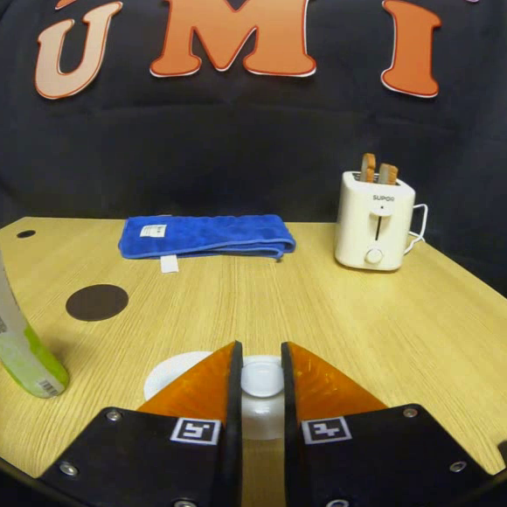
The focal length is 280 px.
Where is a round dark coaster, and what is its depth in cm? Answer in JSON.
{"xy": [98, 301], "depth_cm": 32.8}
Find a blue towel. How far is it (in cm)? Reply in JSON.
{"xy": [253, 235], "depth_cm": 54.3}
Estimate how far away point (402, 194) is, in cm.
40.6
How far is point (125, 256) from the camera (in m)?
0.472
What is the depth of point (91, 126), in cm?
55.0
